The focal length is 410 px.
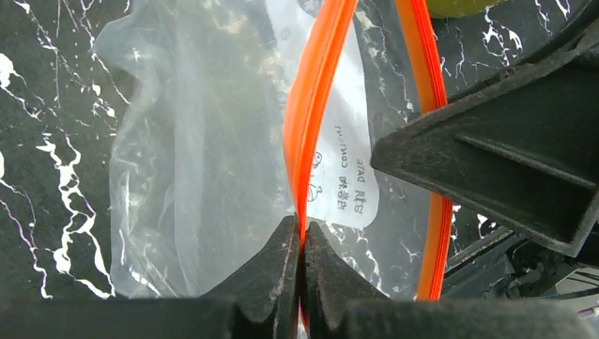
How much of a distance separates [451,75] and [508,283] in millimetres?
256

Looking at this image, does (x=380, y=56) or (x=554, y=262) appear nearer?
(x=380, y=56)

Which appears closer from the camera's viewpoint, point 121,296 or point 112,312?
point 112,312

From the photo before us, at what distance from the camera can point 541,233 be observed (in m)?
0.14

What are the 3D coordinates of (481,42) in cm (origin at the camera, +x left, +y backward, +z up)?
(-20.9, -46.2, 14.6)

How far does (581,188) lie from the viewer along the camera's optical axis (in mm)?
134

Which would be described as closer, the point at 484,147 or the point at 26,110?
the point at 484,147

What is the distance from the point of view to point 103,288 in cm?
34.8

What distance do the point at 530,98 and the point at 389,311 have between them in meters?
0.13

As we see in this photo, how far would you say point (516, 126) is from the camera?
5.50 inches

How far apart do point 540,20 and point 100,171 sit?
517mm

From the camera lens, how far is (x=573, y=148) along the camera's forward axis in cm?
13.3

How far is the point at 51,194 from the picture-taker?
33.7cm

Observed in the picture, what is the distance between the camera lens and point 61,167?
13.35 inches

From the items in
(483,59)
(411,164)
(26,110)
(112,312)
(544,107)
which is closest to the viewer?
(112,312)

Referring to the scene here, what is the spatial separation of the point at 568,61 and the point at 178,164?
30.9 cm

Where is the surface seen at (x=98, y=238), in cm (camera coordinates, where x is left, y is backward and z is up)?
(17.2, -34.7, -5.9)

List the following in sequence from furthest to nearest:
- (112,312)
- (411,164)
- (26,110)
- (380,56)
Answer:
1. (380,56)
2. (26,110)
3. (411,164)
4. (112,312)

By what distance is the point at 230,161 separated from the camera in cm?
37.8

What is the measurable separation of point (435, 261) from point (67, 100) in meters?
0.32

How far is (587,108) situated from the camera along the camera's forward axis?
129 mm

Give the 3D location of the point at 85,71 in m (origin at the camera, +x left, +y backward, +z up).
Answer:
(0.180, -0.345, 0.082)

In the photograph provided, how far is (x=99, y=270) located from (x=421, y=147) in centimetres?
30.4
